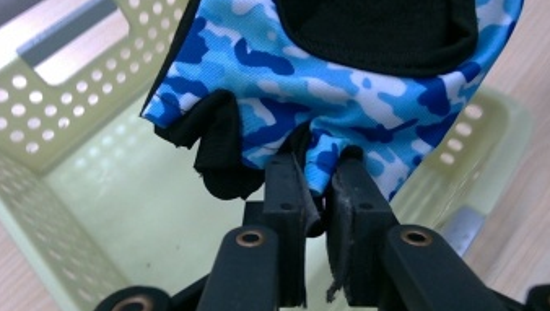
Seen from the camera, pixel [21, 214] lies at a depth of 18.9 centimeters.
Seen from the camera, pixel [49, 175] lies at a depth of 28.9 centimeters.
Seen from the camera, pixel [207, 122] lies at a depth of 9.7 centimeters.
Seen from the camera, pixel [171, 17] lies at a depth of 31.4 centimeters.
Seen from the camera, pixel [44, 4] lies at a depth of 42.1 centimeters.
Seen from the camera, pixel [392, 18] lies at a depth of 9.4 centimeters.
